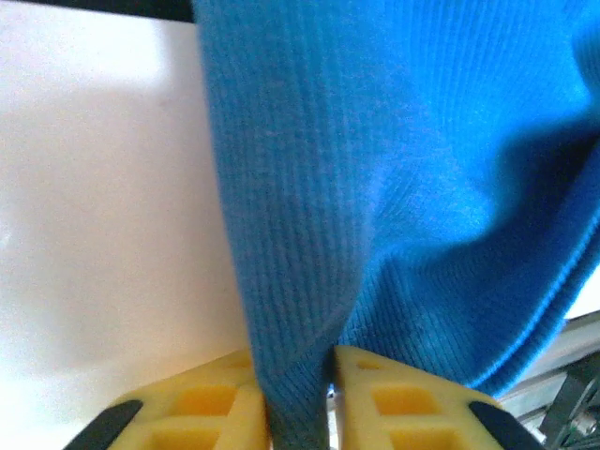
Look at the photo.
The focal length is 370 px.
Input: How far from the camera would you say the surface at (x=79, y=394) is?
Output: approx. 79 mm
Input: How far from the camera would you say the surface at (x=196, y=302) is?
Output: approx. 81 mm
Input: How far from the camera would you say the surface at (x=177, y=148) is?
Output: approx. 65 mm
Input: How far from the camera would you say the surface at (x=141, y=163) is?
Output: approx. 64 mm
